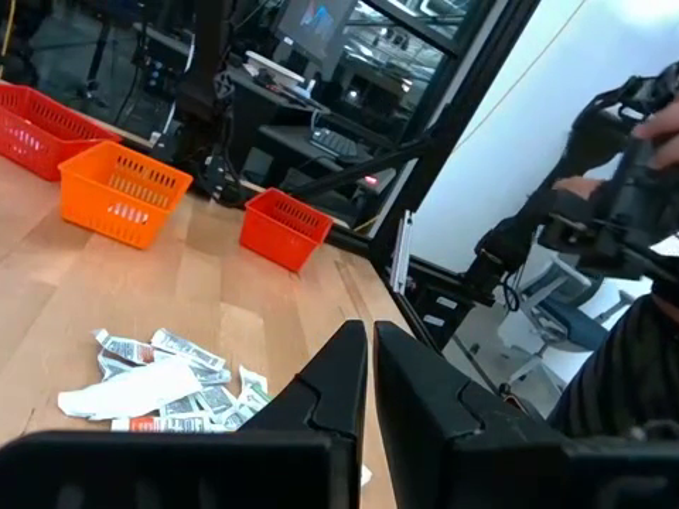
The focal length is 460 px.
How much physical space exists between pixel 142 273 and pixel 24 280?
0.110 metres

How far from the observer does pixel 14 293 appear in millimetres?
334

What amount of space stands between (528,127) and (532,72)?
11.40 inches

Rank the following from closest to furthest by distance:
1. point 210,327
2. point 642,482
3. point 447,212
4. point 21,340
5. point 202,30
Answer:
point 642,482 < point 21,340 < point 210,327 < point 202,30 < point 447,212

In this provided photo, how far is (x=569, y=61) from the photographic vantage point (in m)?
2.480

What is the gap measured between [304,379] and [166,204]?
1.812ft

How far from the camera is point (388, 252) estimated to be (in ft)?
2.770

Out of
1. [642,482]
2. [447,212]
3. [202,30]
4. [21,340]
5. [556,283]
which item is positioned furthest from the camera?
[447,212]

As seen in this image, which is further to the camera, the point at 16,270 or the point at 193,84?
the point at 193,84

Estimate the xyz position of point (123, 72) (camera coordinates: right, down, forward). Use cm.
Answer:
(-114.4, -96.3, 236.2)

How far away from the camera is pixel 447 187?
271.2 cm

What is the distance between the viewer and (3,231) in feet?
1.290

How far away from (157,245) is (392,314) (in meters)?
0.340

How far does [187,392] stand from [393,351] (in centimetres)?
26.9

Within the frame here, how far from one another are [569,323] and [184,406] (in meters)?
2.192

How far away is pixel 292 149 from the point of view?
4.127 ft

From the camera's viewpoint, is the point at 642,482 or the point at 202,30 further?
the point at 202,30

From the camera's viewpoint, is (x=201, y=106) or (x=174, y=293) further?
(x=201, y=106)

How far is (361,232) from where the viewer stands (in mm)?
906

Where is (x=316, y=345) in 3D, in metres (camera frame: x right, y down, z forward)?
(-0.025, 0.097, 0.484)

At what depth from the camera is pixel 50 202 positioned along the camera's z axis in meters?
0.475

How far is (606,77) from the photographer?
8.243ft

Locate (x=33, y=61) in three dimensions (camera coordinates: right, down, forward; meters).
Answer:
(-1.640, -1.034, 2.352)
